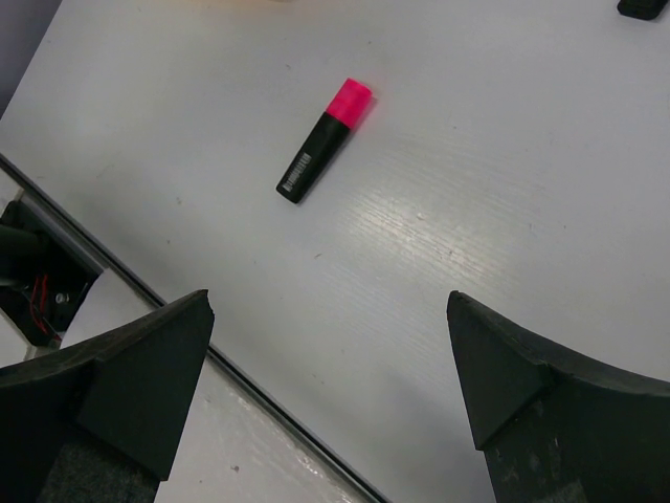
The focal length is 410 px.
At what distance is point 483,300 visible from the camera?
0.848ft

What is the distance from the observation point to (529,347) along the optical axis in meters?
0.092

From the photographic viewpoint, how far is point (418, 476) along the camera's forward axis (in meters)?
0.255

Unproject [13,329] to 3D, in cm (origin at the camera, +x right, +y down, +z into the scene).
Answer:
(-37.7, 9.2, 46.2)

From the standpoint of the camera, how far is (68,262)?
423mm

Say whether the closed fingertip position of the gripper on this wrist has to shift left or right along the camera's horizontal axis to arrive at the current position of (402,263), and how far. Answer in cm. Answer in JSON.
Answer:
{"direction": "right", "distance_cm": 4.6}

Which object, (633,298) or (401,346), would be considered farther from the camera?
(401,346)

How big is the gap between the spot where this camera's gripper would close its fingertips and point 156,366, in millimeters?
62

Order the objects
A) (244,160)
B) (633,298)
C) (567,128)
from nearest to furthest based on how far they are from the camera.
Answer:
(633,298) < (567,128) < (244,160)

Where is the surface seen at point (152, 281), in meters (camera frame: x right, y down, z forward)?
(-0.181, 0.031, 0.384)

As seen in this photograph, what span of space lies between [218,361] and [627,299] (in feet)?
0.955

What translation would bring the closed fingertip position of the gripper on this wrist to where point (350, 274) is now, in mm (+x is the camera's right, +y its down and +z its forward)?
(10, 0, 151)

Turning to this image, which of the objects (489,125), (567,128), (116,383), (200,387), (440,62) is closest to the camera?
(116,383)

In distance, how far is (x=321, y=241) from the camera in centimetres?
31.5

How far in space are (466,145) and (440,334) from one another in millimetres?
130

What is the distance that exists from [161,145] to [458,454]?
0.381 meters

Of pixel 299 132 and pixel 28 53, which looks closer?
pixel 299 132

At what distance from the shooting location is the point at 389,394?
0.272 metres

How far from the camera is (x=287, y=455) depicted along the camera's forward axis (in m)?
0.290

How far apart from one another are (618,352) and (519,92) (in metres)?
0.173

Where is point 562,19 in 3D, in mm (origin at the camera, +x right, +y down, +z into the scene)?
(146, -153, 271)

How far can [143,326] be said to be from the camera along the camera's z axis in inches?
4.15

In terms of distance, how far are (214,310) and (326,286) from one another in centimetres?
10.7

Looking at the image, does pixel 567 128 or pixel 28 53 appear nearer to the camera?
pixel 567 128

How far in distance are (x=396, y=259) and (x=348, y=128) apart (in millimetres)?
109

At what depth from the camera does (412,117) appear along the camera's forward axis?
303 millimetres

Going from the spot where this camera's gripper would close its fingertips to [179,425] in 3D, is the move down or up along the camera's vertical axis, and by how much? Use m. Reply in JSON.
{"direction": "down", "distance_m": 0.034}
